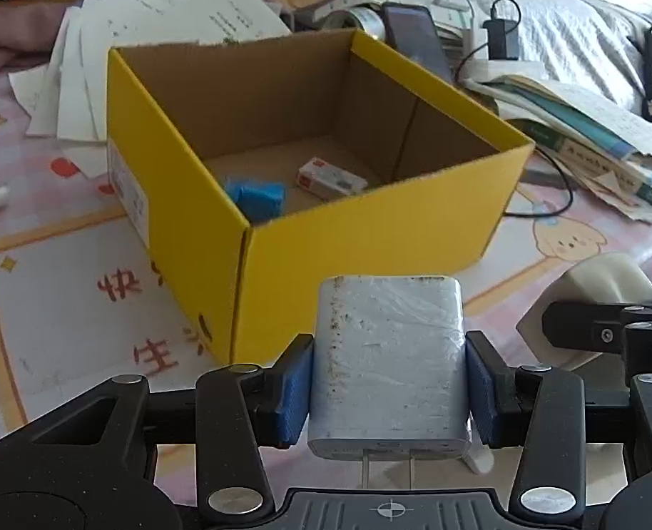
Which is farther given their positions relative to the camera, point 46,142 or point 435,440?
point 46,142

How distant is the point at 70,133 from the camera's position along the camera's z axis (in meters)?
0.433

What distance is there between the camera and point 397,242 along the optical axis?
317 mm

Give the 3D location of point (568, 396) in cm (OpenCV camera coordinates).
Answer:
(4.2, 2.4, 8.5)

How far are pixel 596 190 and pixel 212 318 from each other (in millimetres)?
466

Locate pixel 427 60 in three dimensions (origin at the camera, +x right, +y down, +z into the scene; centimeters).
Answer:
(12.9, -26.6, 65.0)

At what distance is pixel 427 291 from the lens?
144mm

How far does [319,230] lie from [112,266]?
173 millimetres

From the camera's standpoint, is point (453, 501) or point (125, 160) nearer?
point (453, 501)

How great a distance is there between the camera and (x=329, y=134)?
1.698 ft

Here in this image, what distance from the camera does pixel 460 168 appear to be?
0.305 metres

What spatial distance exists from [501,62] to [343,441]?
693 mm

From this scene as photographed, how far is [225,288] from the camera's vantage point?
0.267 meters

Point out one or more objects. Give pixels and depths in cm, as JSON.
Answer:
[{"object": "small white carton", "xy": [332, 179], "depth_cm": 44.6}, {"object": "white wall charger", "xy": [389, 359], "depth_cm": 13.3}, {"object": "yellow cardboard box", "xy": [392, 238], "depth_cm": 31.0}]

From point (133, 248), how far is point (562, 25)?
1.325m

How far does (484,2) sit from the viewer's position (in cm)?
79.6

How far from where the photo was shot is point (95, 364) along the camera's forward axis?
0.293 meters

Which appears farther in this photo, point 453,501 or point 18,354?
point 18,354
